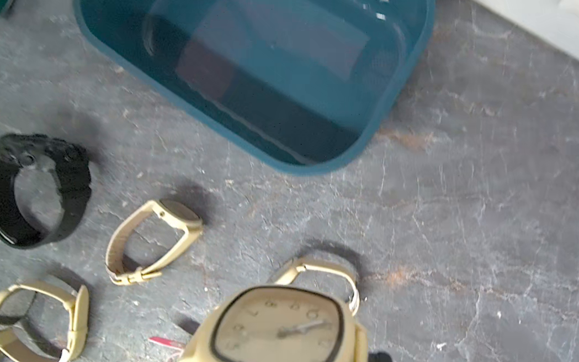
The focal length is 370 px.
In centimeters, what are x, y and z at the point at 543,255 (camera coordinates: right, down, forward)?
(19.1, 5.2, 24.9)

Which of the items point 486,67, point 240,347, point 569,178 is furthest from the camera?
point 486,67

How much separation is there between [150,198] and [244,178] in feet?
0.266

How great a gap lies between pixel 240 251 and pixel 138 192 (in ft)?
0.328

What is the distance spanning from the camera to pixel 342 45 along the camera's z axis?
1.008 ft

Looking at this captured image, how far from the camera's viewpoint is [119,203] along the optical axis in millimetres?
340

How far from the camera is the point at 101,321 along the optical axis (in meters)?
0.326

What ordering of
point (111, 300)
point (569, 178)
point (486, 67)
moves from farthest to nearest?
point (111, 300) > point (486, 67) > point (569, 178)

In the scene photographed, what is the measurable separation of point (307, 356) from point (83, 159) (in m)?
0.311

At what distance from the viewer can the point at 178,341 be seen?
1.010ft

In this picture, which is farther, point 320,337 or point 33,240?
point 33,240

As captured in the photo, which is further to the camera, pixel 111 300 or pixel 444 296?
pixel 111 300

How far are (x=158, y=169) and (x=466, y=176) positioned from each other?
0.254 meters

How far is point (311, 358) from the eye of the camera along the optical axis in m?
0.074

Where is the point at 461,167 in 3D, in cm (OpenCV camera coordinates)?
(13.7, -1.0, 27.3)

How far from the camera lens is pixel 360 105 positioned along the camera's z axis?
296mm

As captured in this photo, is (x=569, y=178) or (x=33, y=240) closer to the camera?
(x=569, y=178)

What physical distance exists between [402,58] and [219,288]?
22.4 centimetres

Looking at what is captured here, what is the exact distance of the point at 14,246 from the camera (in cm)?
32.9

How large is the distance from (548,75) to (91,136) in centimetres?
38.8

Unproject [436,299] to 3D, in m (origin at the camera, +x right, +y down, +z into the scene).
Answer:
(0.112, 0.083, 0.264)

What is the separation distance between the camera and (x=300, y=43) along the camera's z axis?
1.041ft

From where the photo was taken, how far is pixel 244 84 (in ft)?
1.067
